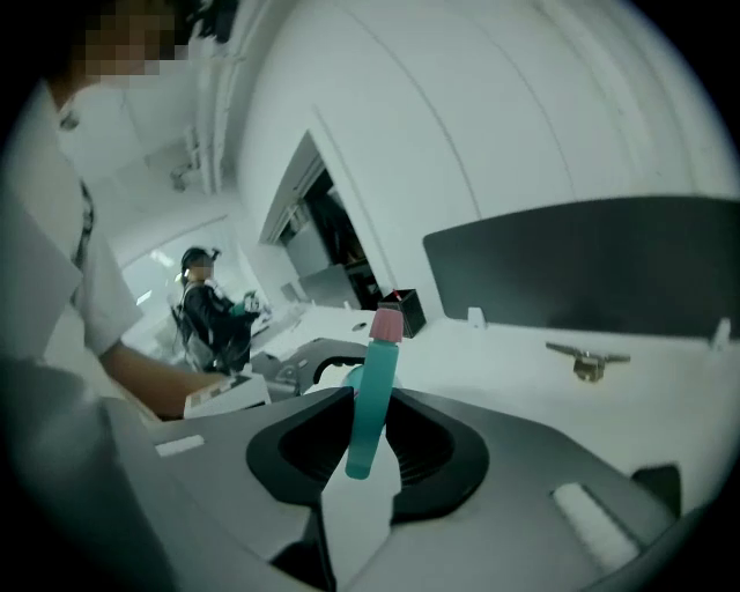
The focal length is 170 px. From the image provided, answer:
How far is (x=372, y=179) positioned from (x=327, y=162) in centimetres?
28.0

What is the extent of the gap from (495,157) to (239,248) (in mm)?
2744

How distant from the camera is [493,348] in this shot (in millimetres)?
317

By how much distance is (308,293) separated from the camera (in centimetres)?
128.6

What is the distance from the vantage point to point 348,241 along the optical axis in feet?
5.157

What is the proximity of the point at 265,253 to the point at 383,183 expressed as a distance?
7.423ft

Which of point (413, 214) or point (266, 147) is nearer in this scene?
point (413, 214)

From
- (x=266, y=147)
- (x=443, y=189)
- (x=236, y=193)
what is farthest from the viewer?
(x=236, y=193)

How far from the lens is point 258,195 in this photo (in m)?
1.467

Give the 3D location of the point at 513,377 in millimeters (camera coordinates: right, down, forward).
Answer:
(250, 142, 238)

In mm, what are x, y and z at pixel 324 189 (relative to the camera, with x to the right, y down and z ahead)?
(-391, -902, 1301)

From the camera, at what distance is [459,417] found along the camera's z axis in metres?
0.061

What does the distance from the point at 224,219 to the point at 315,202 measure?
1.605 m

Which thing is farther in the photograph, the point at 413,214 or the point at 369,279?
the point at 369,279

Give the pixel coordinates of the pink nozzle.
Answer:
(386, 325)

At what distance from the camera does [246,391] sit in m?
0.098

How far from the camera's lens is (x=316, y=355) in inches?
6.26

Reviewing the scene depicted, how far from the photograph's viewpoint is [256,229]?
2.048 metres
